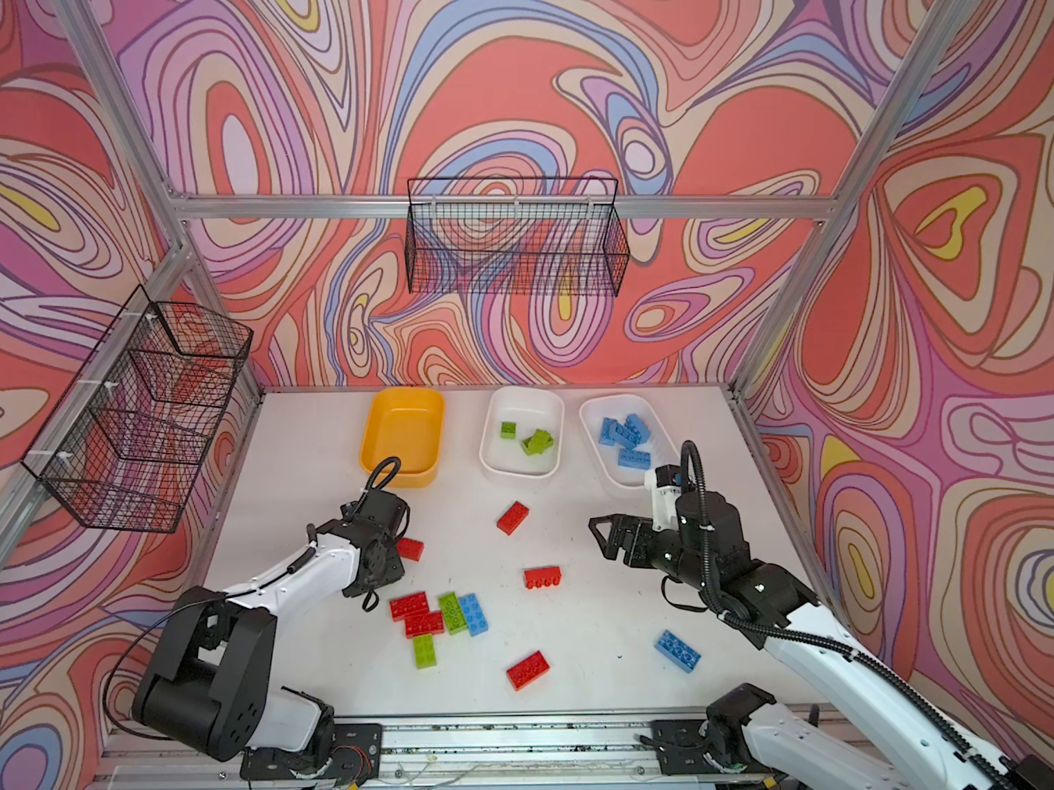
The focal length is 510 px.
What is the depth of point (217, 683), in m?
0.429
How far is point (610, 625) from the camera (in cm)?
88.0
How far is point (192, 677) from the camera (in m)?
0.447
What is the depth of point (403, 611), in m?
0.872
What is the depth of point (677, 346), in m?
1.206
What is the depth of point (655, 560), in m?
0.685
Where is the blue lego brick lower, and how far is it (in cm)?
(630, 436), 111.6 cm
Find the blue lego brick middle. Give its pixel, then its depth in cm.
(632, 459), 108.5 cm
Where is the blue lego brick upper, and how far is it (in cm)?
(611, 432), 111.4 cm
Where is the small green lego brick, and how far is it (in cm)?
(542, 441), 108.9 cm
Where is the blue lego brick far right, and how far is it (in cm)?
(677, 651), 82.5 cm
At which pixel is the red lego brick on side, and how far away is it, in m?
(533, 577), 0.900 m
